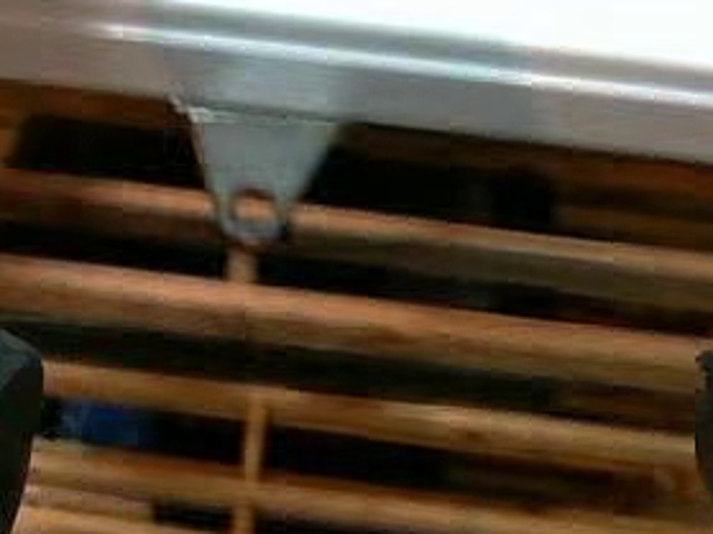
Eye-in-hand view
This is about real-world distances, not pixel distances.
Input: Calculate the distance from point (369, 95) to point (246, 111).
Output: roughly 3.3 centimetres
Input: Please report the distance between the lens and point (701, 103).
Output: roughly 26.8 centimetres
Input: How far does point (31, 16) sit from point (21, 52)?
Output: roughly 1.1 centimetres
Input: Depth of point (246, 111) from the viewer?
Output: roughly 27.3 centimetres
